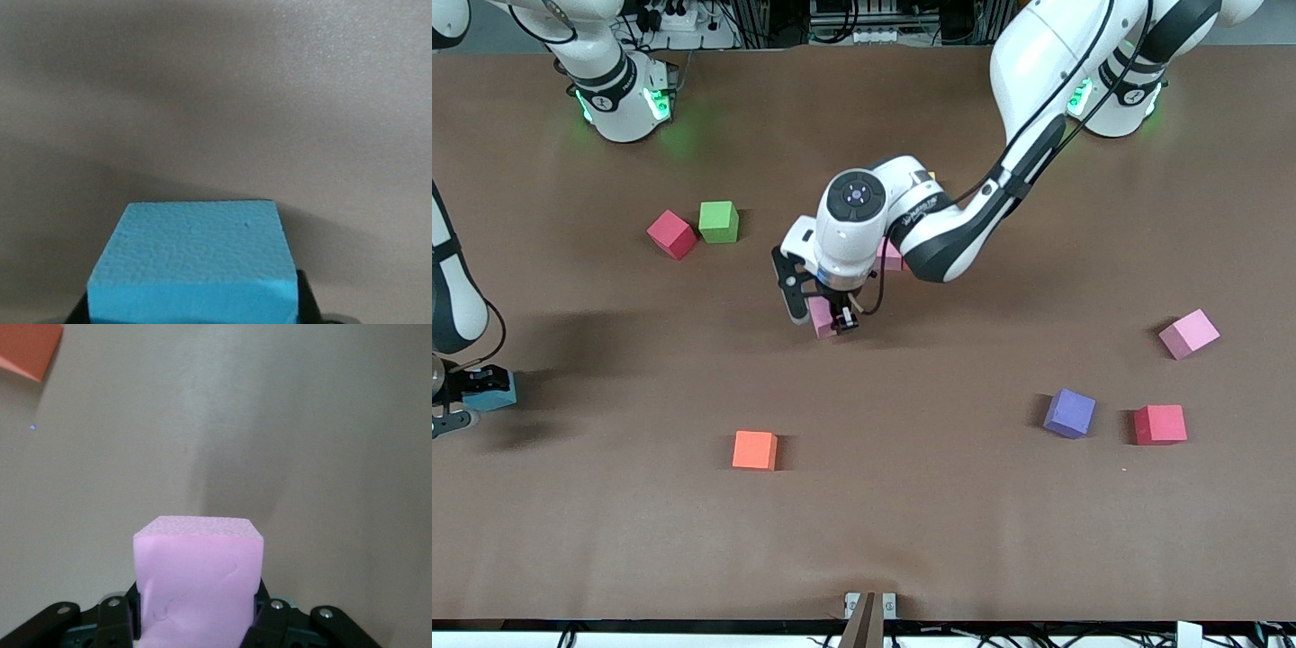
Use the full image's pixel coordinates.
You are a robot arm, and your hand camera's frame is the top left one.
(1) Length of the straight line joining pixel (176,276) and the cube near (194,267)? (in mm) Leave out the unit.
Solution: 6
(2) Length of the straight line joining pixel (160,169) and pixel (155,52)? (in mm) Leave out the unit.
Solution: 46
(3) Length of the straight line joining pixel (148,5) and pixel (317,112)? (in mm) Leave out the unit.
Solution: 75
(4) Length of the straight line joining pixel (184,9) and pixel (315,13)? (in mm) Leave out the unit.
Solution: 48
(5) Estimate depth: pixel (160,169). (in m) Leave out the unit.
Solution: 0.169
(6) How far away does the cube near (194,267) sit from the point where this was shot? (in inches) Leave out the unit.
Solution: 5.0
